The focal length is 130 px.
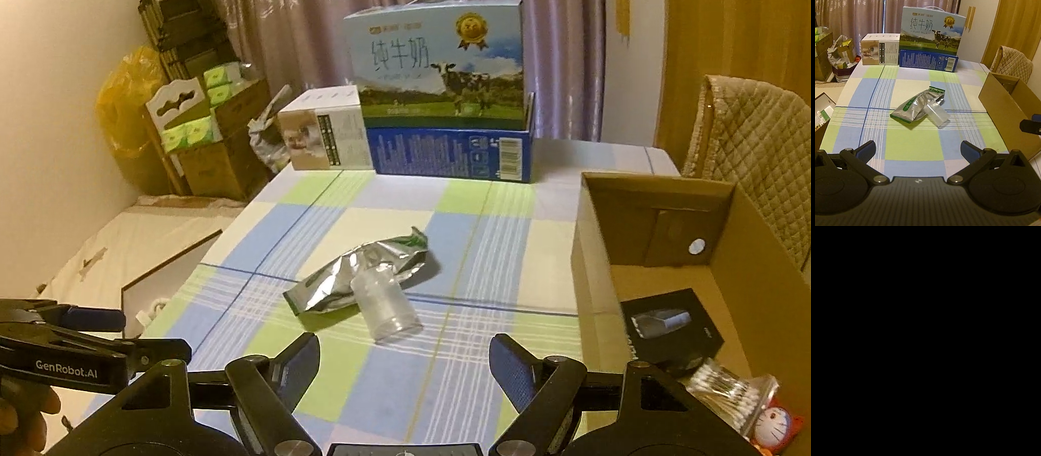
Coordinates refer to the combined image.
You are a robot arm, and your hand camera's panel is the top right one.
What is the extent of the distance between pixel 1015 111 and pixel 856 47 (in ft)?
5.76

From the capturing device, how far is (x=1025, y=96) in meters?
0.47

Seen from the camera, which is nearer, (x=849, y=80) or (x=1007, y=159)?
(x=1007, y=159)

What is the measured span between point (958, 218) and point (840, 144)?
0.35 m

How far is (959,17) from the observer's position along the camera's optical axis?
1.421ft

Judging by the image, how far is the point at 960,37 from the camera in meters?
0.50

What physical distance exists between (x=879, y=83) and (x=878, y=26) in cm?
122.2

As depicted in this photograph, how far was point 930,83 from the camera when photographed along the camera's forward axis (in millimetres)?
536

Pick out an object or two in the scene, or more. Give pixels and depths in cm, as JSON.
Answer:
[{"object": "blue box", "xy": [926, 60], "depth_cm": 57.6}, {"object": "checked worktop", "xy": [915, 139], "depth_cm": 34.8}]

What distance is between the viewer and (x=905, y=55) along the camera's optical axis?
1.800 ft

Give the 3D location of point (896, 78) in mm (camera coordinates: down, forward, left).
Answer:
(-147, 524, 131)

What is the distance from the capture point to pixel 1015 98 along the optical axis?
1.755ft

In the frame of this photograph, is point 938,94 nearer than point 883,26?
Yes

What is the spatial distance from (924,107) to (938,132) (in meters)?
0.09

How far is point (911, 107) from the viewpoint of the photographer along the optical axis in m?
0.38

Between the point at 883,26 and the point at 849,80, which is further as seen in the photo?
the point at 883,26

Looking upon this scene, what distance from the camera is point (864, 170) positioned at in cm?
6.4

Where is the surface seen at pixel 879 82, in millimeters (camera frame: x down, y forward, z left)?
(-124, 487, 193)
